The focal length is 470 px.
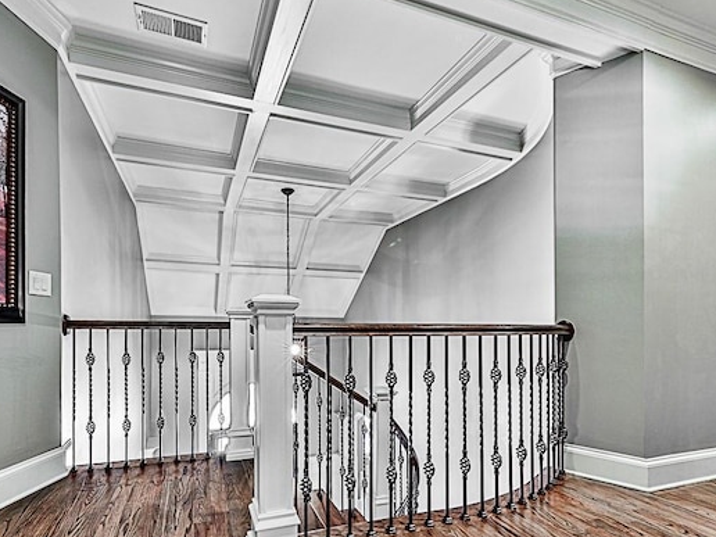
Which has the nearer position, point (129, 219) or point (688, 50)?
point (688, 50)

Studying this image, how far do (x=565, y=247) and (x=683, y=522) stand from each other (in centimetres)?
156

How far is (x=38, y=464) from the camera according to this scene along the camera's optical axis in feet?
8.04

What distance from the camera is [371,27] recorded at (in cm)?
255

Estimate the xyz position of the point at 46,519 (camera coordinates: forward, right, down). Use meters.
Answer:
(2.08, -1.47, 1.18)

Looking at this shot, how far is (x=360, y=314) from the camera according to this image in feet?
23.9

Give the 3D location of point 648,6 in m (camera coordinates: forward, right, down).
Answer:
(2.63, 1.53, -1.38)

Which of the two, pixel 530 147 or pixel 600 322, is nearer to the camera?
pixel 600 322

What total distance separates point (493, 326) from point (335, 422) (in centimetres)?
562

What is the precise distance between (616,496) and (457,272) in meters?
3.26

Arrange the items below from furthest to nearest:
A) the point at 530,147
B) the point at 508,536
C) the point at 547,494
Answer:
1. the point at 530,147
2. the point at 547,494
3. the point at 508,536

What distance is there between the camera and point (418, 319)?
6.24m

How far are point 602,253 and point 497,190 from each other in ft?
7.03

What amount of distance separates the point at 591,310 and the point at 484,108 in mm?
1643

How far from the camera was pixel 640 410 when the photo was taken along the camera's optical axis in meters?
2.58

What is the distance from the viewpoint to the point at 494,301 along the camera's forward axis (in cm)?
476

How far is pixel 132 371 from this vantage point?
4796 mm

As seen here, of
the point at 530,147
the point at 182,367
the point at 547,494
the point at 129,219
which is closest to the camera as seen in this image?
the point at 547,494

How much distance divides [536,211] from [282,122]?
231cm

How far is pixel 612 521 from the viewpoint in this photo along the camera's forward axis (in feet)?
7.06

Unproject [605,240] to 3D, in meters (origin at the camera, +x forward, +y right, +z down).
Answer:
(2.81, 1.44, -0.16)

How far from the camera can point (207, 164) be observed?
4.10 metres

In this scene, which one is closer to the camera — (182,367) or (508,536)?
(508,536)
